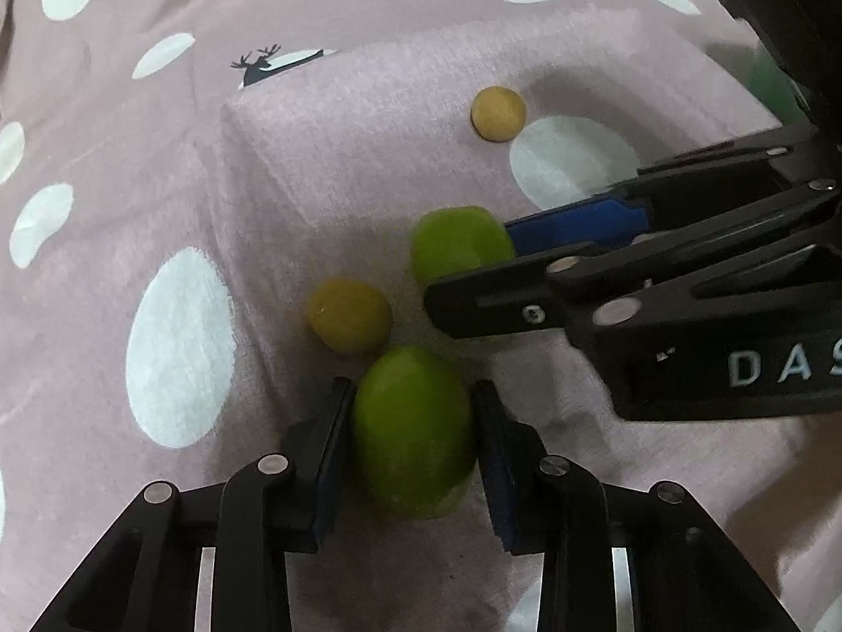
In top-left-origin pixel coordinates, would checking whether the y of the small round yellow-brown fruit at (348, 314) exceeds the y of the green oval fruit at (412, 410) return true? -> No.
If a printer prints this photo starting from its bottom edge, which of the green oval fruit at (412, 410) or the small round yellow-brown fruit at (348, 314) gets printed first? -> The green oval fruit.
